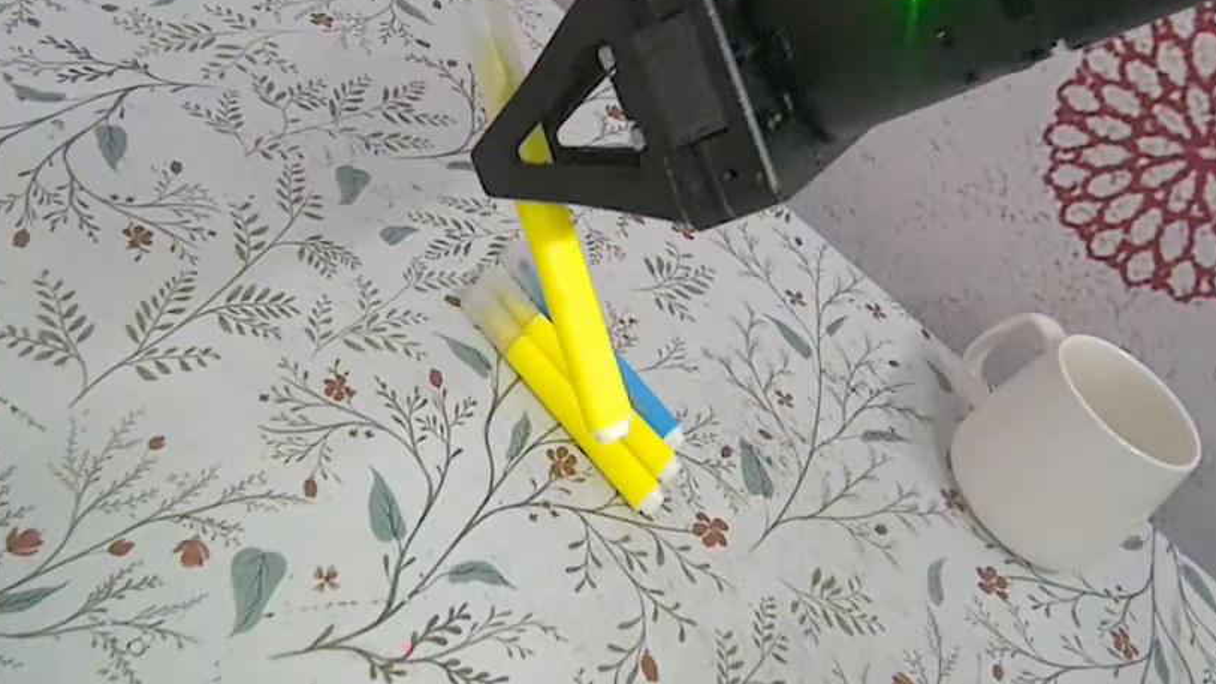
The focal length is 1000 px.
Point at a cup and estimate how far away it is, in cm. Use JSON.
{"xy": [1071, 454], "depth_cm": 49.9}
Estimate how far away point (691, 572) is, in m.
0.439
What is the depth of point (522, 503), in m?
0.429
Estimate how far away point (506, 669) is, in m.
0.377
